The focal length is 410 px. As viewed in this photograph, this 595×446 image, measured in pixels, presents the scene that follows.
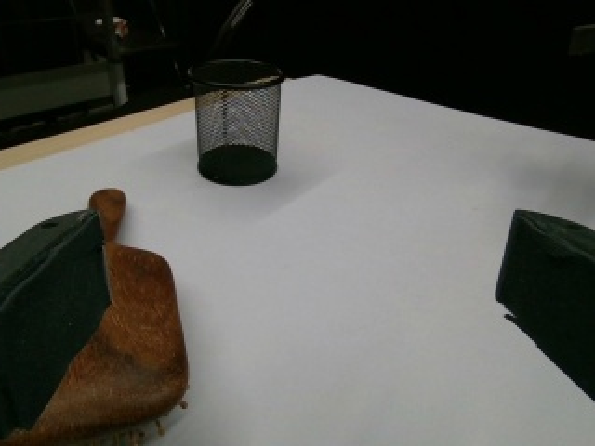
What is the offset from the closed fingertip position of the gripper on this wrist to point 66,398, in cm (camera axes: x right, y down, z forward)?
(-9.8, 6.9, 4.5)

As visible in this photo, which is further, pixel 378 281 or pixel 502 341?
pixel 378 281

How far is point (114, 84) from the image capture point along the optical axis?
66.61 inches

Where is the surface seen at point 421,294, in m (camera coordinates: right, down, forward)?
(0.086, 0.050, 0.287)

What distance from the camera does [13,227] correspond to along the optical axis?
0.311m

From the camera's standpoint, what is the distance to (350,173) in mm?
431

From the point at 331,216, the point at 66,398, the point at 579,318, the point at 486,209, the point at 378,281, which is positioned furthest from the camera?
the point at 486,209

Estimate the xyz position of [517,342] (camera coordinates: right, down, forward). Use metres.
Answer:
(0.137, 0.075, 0.257)

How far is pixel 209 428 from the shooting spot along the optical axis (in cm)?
19.5

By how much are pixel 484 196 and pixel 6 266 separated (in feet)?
1.380

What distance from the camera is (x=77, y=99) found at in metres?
1.599

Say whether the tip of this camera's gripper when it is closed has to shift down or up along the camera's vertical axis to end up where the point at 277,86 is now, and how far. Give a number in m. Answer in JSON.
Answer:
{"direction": "up", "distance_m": 0.125}

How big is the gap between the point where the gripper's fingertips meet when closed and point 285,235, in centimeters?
22.0

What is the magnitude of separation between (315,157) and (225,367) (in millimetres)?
284

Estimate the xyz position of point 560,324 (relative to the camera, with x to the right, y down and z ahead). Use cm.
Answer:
(5.0, 1.9, 7.8)

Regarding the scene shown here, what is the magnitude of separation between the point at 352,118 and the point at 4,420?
1.817ft

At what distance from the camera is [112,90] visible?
170.7 centimetres

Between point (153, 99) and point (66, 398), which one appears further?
point (153, 99)

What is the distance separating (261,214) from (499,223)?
213mm

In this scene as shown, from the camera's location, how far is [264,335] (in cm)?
24.5

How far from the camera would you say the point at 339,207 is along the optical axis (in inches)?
14.71

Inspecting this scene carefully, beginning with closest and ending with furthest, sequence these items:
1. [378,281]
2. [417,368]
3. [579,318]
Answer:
[579,318] → [417,368] → [378,281]

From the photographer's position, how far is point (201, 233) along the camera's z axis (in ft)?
1.069

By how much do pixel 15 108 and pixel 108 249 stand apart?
1.591 metres

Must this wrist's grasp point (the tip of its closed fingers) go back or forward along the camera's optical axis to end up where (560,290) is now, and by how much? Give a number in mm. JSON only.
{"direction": "back", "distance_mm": 34}

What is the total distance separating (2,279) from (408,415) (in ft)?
0.671

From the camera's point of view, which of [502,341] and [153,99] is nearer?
[502,341]
